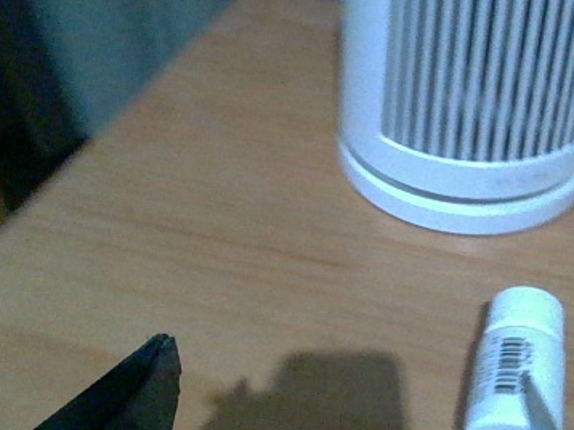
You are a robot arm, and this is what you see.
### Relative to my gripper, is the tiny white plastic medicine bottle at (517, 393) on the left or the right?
Right for the tiny white plastic medicine bottle at (517, 393).

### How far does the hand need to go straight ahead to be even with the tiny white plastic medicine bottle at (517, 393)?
6 centimeters from the fingertips.

